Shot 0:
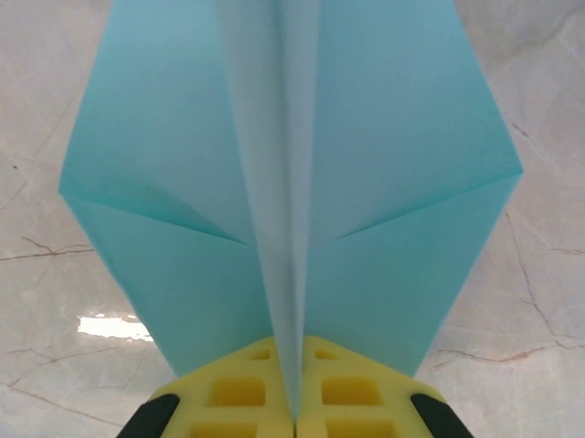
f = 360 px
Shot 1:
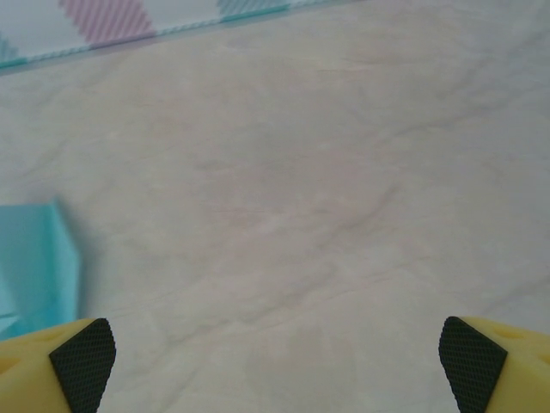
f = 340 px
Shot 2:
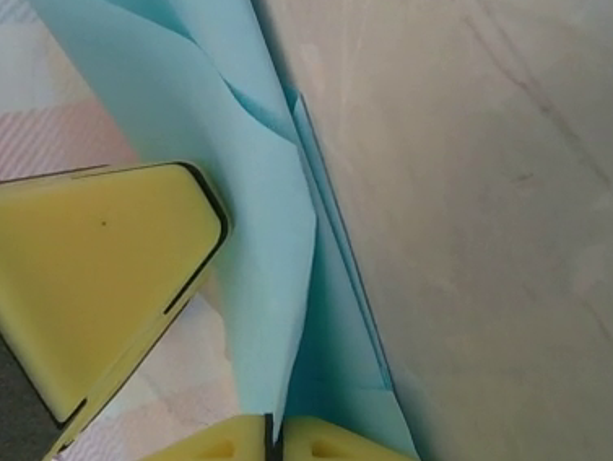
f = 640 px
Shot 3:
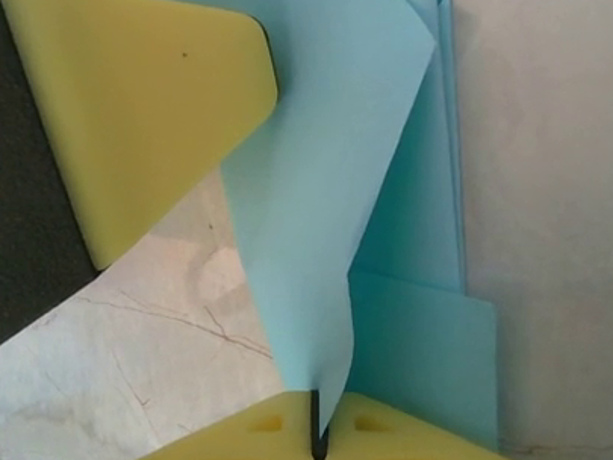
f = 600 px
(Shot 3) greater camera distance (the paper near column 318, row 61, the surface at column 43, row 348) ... The surface at column 43, row 348.
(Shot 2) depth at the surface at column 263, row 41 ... 9.0 centimeters.
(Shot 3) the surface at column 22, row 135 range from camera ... 6.1 centimeters.
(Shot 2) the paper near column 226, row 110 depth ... 9.8 centimeters.
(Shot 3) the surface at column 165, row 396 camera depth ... 13.6 centimeters.
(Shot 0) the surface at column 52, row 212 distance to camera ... 8.5 centimeters.
